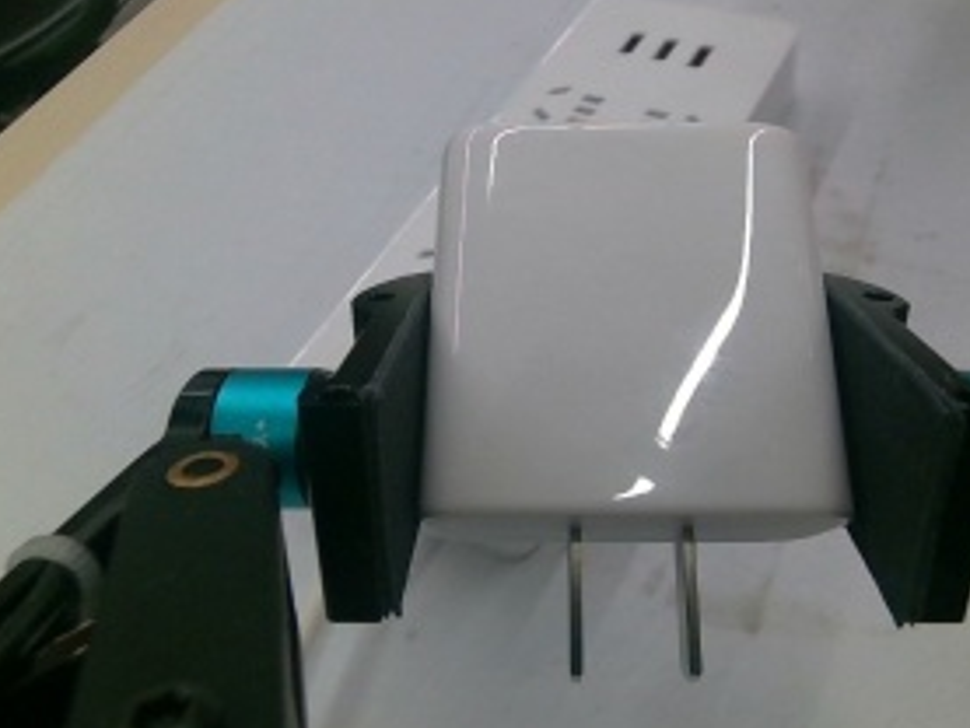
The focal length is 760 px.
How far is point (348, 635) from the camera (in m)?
0.21
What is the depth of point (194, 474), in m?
0.07
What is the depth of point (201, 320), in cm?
28.6
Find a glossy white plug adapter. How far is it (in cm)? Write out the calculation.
Pixel: (639, 425)
Edge pixels: (432, 334), (828, 334)
Apparent span = 828 - 432 = 396 px
Actual span ~ 5.3 cm
Depth = focal length * actual span / apparent span = 760 * 5.3 / 396 = 10.2 cm
